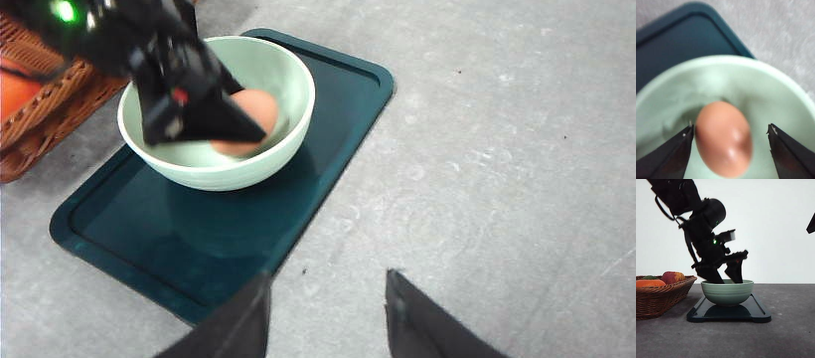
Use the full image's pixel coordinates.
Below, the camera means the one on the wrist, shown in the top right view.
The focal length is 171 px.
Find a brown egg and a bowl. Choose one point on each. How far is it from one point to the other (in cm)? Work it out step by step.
Brown egg: pixel (724, 137), depth ≈ 11.2 cm
Bowl: pixel (777, 96), depth ≈ 13.1 cm
Difference in the image plane ≈ 4.7 cm
Depth difference = 13.1 - 11.2 = 1.9 cm
Straight-line distance = √(difference in the image plane² + depth difference²) = √(4.7² + 1.9²) = 5.1 cm
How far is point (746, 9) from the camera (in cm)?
20.6
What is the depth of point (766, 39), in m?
0.200
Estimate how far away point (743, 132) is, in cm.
11.8
